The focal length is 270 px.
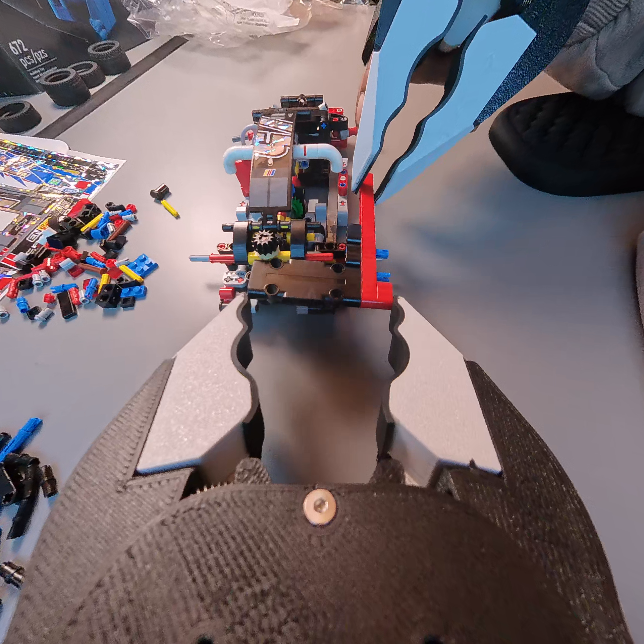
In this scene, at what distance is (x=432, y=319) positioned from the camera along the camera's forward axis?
0.180m

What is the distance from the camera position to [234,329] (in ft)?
0.343

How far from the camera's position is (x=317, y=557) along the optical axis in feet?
0.144

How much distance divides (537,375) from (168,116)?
437 mm

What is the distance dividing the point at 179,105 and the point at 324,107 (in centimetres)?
22.9

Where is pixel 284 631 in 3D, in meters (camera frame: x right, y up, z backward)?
(-0.005, -0.043, -0.037)

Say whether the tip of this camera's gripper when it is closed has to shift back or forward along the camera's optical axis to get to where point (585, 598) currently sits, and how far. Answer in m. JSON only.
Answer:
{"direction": "back", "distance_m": 0.110}

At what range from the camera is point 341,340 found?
0.176 metres

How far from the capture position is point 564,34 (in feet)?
0.421

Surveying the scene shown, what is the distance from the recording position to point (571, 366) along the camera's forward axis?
0.162 m

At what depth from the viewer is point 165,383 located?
8.1cm

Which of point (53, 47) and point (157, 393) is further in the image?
point (53, 47)

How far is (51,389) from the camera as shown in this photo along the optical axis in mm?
168

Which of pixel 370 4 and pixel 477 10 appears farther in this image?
pixel 370 4

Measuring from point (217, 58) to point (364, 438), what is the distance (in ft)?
1.717

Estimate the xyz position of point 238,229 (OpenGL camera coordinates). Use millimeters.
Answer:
(-47, 51, -150)

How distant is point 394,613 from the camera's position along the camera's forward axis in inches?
1.53

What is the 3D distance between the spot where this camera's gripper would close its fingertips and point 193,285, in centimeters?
10.8

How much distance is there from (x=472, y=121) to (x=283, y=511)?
19.4 centimetres

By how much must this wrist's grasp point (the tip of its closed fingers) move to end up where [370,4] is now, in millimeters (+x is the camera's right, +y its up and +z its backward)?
(80, 506, -290)

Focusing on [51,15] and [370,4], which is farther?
[370,4]

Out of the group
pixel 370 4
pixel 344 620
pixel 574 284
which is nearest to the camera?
pixel 344 620

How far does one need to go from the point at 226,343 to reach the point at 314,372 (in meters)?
0.079

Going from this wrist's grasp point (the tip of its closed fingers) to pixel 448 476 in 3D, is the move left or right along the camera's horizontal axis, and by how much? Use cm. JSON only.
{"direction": "right", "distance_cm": 2.8}

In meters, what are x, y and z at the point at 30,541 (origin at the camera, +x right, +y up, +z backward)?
(-0.143, -0.108, -0.132)

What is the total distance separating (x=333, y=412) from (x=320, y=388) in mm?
16

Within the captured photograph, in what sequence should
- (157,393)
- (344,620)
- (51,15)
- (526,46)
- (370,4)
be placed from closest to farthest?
(344,620) → (157,393) → (526,46) → (51,15) → (370,4)
